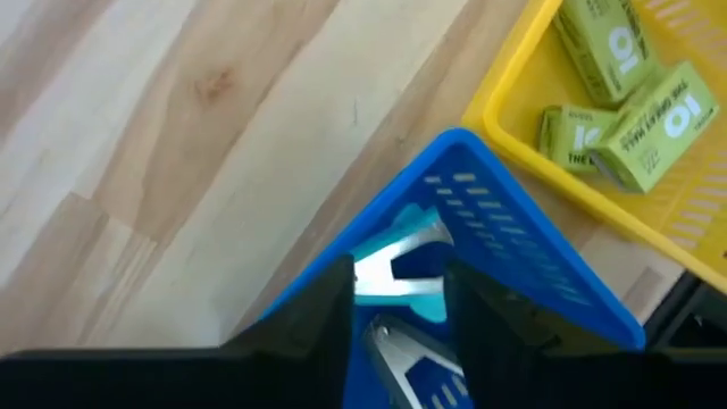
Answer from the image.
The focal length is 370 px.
* **depth margin the yellow basket at x=682, y=216 over the point at x=209, y=69:** 0.033 m.
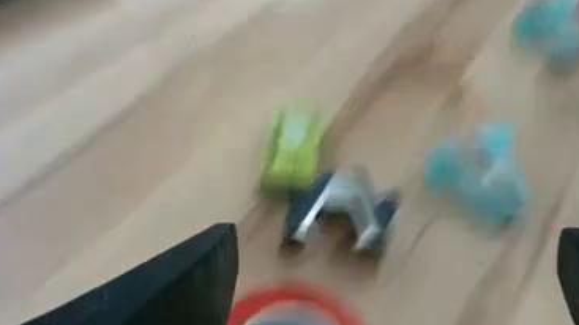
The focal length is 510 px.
* **depth margin the point at x=147, y=150 over the point at x=78, y=294:** 0.057 m.
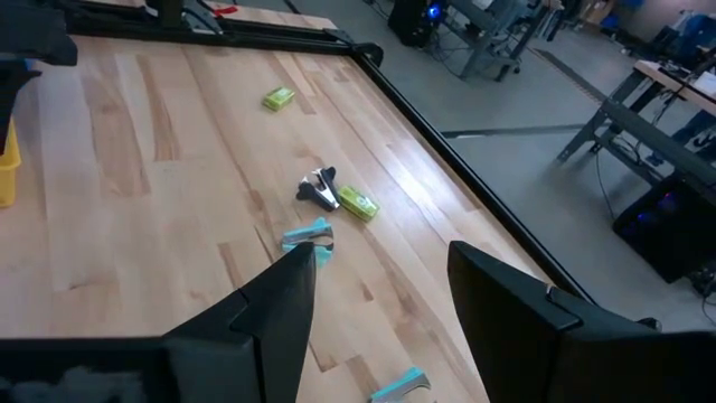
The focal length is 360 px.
* **depth margin the point at x=554, y=68 over the point at x=580, y=120:** 0.783 m.
